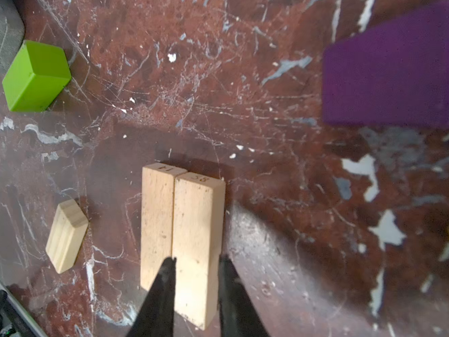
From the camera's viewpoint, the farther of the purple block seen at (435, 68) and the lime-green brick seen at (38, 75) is the lime-green brick.
